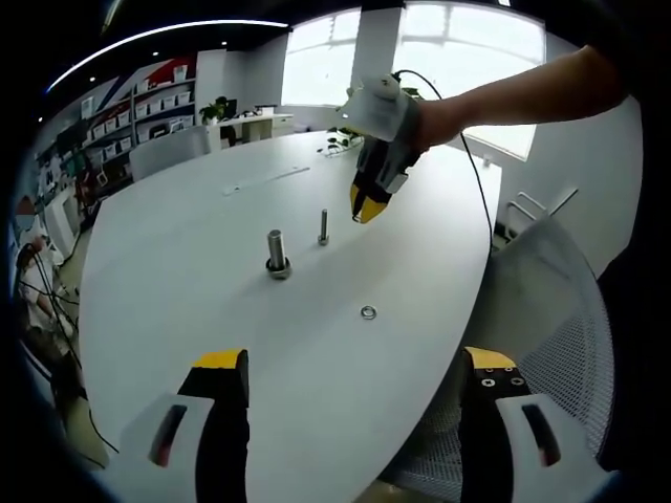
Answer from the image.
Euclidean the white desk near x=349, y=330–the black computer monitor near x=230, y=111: 4004mm
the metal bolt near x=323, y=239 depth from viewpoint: 358mm
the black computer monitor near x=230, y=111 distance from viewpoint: 2714mm
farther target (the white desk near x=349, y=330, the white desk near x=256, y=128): the white desk near x=256, y=128
